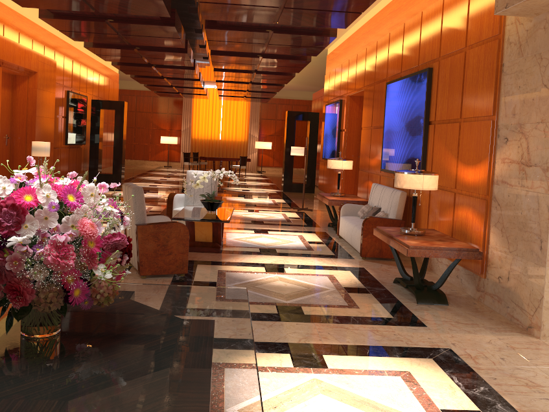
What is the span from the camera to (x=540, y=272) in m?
4.89

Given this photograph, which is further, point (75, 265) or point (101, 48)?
point (101, 48)

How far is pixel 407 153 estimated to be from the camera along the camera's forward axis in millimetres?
8183

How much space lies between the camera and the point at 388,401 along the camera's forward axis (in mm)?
3518

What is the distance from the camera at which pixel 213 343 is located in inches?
85.2

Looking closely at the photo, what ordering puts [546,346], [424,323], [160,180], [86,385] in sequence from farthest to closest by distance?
[160,180] → [424,323] → [546,346] → [86,385]

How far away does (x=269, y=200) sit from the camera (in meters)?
14.9

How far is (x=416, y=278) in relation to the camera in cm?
580

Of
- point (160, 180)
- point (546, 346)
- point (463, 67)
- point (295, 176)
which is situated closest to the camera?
point (546, 346)

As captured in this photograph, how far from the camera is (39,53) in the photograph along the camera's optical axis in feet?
39.8

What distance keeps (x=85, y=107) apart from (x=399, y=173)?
42.7 feet

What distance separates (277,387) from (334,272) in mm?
3391

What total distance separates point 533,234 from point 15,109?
425 inches

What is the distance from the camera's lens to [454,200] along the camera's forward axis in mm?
6618

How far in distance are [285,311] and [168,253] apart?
61.8 inches

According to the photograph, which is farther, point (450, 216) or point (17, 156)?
point (17, 156)

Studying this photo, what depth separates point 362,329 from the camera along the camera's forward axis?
4.84 metres

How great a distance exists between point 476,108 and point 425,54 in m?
1.91

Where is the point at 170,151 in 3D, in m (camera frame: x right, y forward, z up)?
(-5.22, 28.68, 2.72)

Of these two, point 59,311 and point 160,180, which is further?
point 160,180

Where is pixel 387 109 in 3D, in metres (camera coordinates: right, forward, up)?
(1.83, 9.25, 1.56)

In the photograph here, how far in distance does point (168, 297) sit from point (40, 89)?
11.1 m

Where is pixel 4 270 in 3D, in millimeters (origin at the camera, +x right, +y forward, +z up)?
(-892, 1887, -213)
